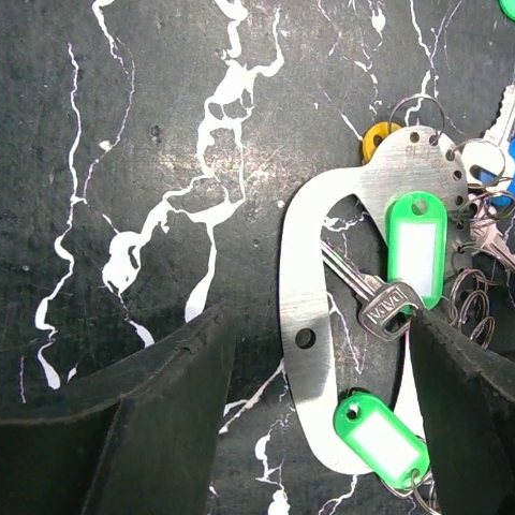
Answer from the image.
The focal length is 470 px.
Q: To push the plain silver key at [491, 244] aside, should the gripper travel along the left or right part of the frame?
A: right
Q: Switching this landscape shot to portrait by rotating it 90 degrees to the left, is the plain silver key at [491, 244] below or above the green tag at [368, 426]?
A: above
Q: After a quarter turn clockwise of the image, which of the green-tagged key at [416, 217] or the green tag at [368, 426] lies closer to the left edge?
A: the green tag
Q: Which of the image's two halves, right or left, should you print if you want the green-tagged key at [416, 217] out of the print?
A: left
